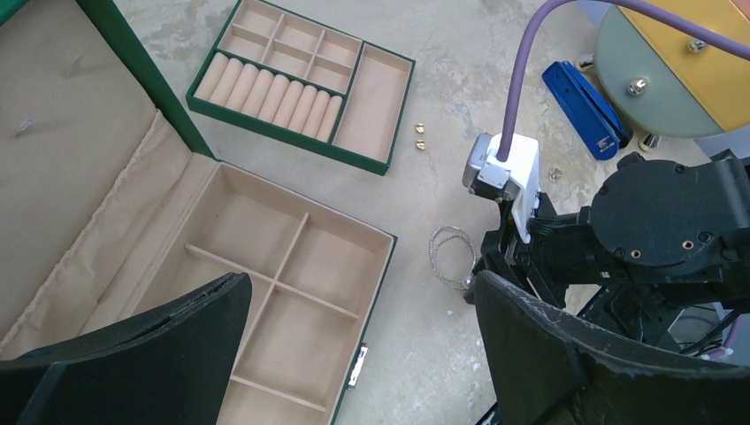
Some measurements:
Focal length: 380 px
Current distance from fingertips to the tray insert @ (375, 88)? 36.1 centimetres
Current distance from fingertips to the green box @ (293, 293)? 20.3 centimetres
